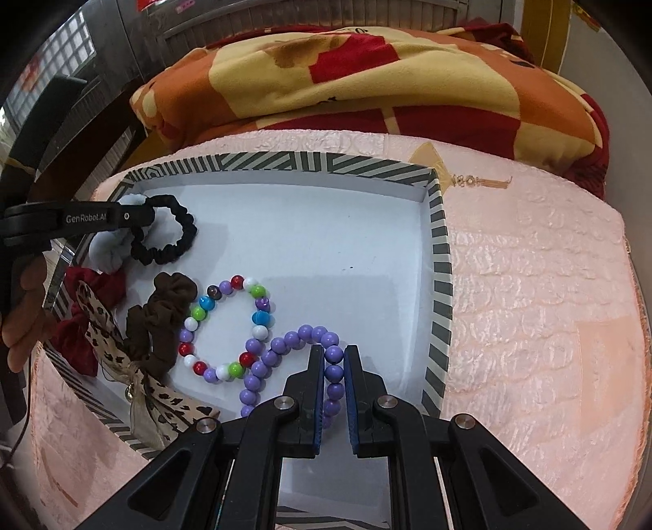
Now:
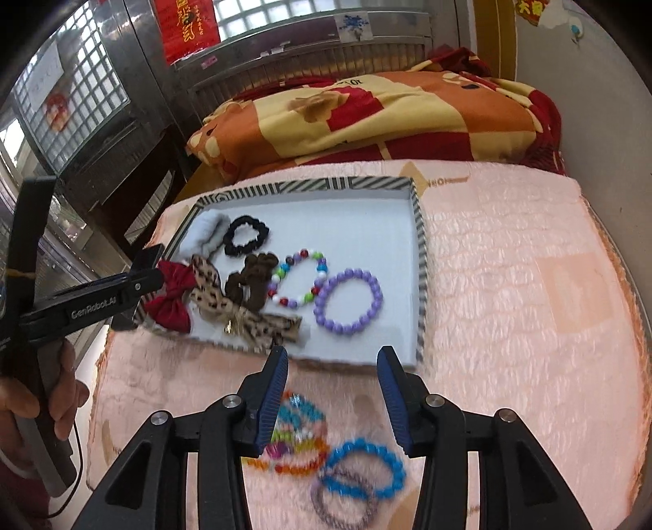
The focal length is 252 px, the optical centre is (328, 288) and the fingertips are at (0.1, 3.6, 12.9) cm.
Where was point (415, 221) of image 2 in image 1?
[433, 237]
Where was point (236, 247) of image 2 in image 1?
[149, 253]
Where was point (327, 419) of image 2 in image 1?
out of view
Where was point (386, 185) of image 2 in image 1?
[388, 175]
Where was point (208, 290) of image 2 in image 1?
[100, 333]
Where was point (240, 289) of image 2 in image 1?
[145, 332]
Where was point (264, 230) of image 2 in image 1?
[190, 229]
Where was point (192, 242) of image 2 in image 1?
[99, 245]
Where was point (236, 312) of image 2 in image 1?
[133, 376]
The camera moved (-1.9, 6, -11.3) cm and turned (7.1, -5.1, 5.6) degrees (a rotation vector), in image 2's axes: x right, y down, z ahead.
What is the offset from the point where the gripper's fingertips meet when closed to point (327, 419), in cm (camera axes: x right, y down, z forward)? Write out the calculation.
Match in image 1: out of view, so can't triangulate
Estimated depth ≈ 18.8 cm
Right of the camera ≈ -0.1 cm
Down from the camera ≈ 10.7 cm
From the fingertips = (right, down, depth) - fingertips = (-0.1, 10.7, 18.8) - (0.1, 3.6, 12.9) = (-0.2, 7.1, 5.9) cm
Between the fingers? no
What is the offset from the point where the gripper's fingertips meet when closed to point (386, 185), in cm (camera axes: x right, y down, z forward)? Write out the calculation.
Match in image 1: (388, 175)
Lens distortion: too large to triangulate
Estimated depth ≈ 28.9 cm
Right of the camera ≈ 7.2 cm
Down from the camera ≈ -12.8 cm
From the fingertips = (right, down, depth) - fingertips = (7.2, -12.8, 28.9) - (0.1, 3.6, 12.9) = (7.1, -16.4, 16.0) cm
Between the fingers? no
